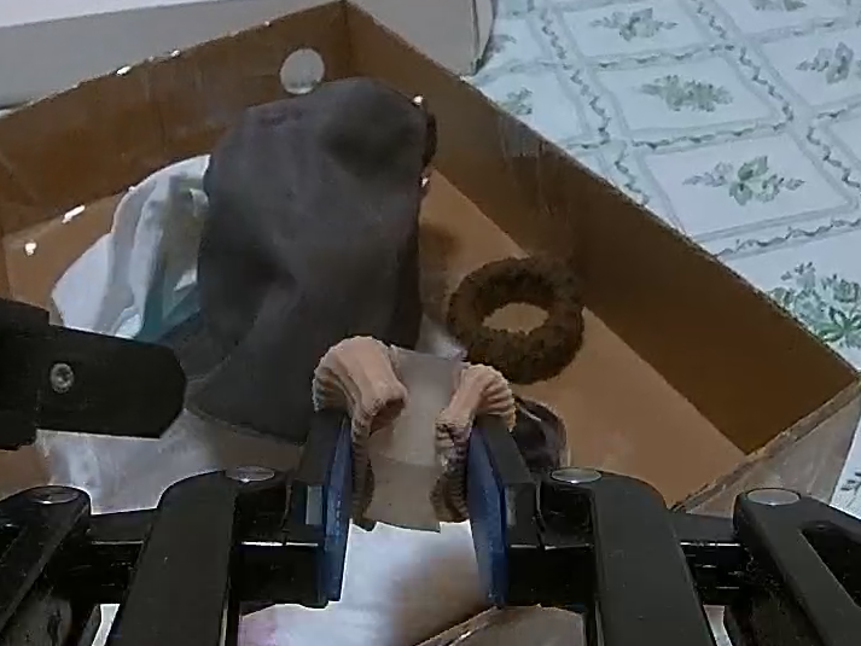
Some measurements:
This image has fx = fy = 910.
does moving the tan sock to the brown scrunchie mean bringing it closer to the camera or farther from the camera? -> Farther
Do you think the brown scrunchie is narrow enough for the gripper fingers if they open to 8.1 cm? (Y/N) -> Y
